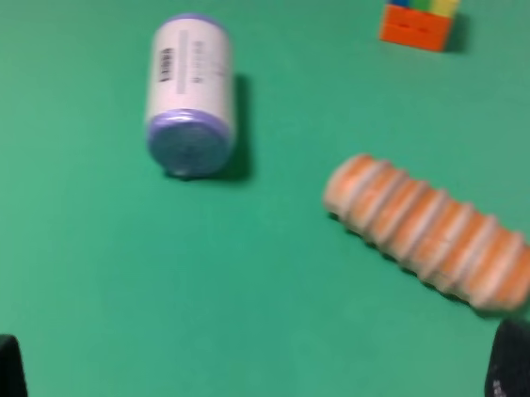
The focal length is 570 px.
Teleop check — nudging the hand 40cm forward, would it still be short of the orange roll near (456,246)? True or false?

false

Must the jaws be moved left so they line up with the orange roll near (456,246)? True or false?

false

